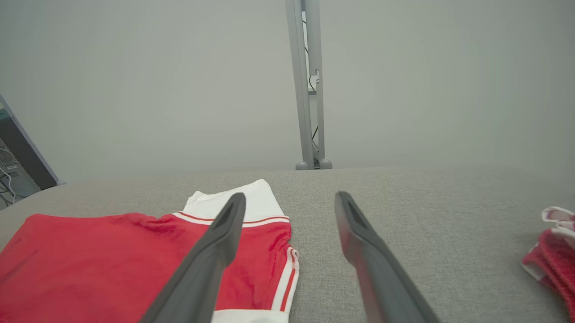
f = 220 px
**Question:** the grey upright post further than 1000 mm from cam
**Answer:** no

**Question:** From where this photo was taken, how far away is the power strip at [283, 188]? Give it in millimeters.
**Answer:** not in view

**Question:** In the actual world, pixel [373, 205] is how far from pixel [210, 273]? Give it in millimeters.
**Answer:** 258

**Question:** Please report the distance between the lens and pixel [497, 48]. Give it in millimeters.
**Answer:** 492

